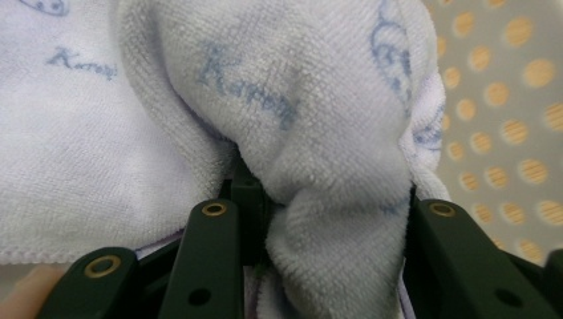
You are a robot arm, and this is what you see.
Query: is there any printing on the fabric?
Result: yes, there are blue prints on it.
Query: Looking at this photo, what's the depth of the pale towel located at (312, 145) (m)? Roughly is fine.
Result: around 0.07 m
Query: Estimate, in the real 3D scene, the distance from the surface at (219, 43) to the pale towel located at (312, 145). Give it in m. Roughly is fine.
Result: around 0.03 m
Query: Which has more distance from the camera: the surface at (219, 43) or the surface at (531, 223)?
Result: the surface at (531, 223)
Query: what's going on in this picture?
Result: a dark two-jawed gripper is around a bunched-up part of a pale cloth with blue printing, next to a light surface covered in yellowish dots.
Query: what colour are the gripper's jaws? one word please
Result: black
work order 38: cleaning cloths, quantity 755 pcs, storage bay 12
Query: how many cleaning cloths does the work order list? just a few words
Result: 755 pcs
